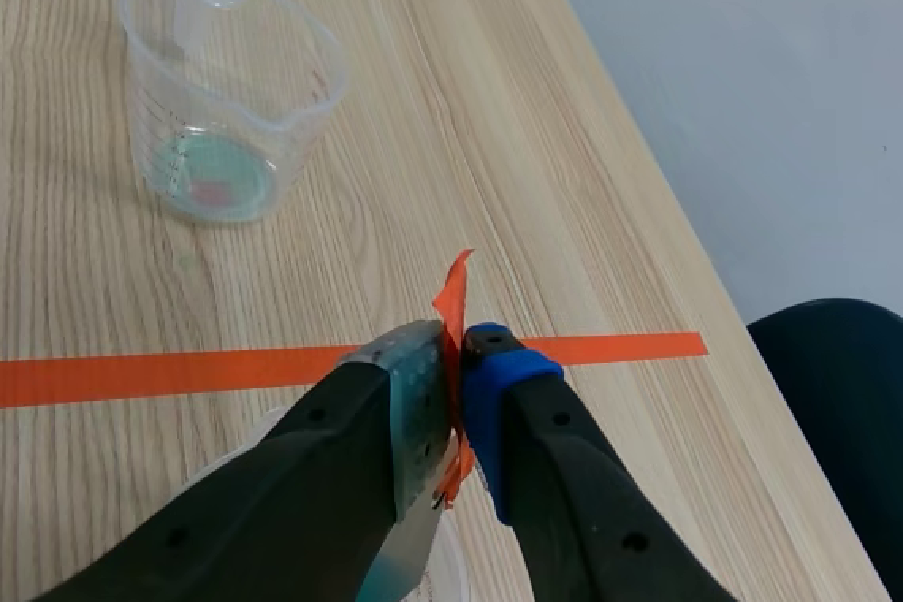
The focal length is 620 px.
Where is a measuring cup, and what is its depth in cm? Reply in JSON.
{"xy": [238, 72], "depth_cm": 32.3}
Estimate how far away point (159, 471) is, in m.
0.236
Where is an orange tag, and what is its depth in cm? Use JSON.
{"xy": [455, 468], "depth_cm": 14.0}
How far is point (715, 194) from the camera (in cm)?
98.4
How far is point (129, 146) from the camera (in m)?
0.306
